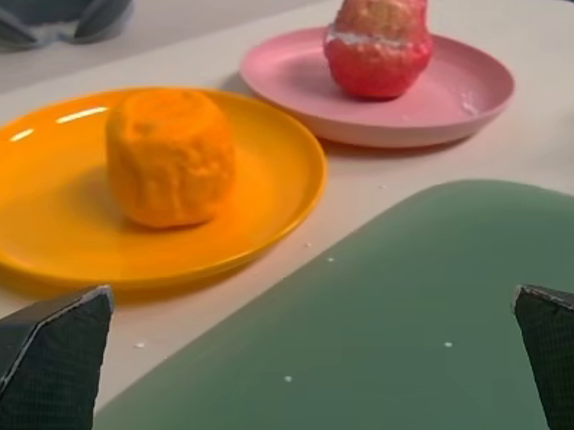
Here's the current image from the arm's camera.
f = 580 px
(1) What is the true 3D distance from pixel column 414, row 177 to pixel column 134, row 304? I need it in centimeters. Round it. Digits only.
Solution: 18
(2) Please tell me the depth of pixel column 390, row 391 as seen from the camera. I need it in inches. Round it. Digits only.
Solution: 8
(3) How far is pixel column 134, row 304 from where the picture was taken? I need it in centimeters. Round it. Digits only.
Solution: 24
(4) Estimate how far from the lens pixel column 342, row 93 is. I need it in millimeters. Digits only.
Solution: 424
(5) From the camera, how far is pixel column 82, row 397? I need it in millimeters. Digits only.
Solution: 82
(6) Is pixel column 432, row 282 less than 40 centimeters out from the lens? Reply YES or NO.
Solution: YES
